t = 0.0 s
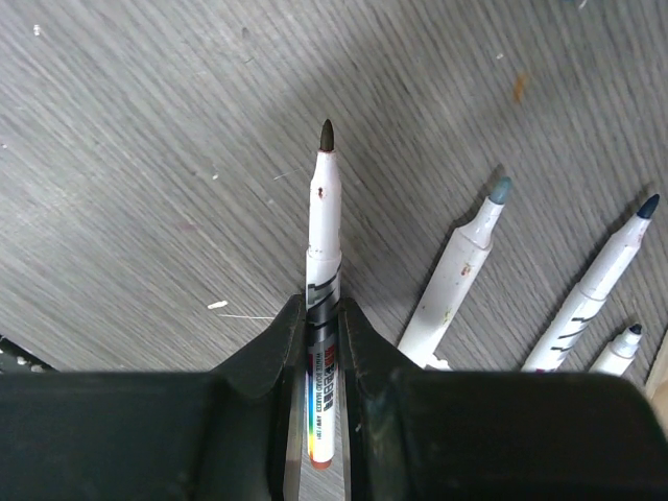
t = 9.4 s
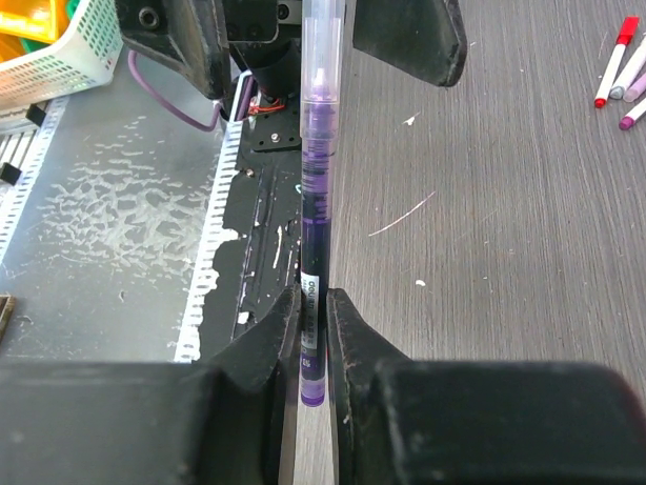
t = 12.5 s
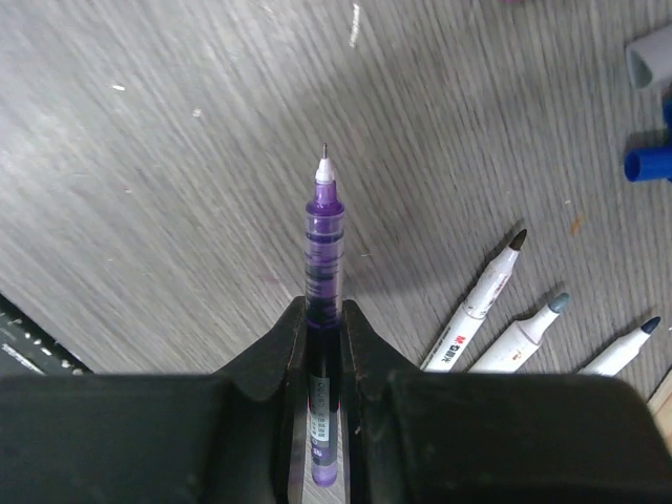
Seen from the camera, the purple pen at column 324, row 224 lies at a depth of 10 cm.
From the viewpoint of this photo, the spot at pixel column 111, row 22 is 11 cm away.
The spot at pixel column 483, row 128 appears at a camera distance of 12 cm.
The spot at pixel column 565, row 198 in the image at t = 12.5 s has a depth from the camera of 13 cm.
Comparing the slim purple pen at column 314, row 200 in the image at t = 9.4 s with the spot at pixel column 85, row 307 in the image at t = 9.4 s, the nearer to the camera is the slim purple pen at column 314, row 200 in the image at t = 9.4 s.
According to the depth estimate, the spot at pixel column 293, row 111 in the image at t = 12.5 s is 12 cm from the camera.
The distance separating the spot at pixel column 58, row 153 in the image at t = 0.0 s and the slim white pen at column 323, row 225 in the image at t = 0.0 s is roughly 8 cm.
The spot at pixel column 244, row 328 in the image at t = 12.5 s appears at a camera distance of 17 cm.
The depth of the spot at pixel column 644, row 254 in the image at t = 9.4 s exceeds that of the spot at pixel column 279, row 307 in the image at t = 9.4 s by 22 cm.
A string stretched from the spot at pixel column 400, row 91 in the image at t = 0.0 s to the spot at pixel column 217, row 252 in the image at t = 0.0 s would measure 8 cm.
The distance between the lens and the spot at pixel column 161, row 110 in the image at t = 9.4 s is 61 cm.
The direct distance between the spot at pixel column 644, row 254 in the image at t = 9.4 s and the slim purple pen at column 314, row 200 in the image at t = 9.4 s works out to 34 cm.
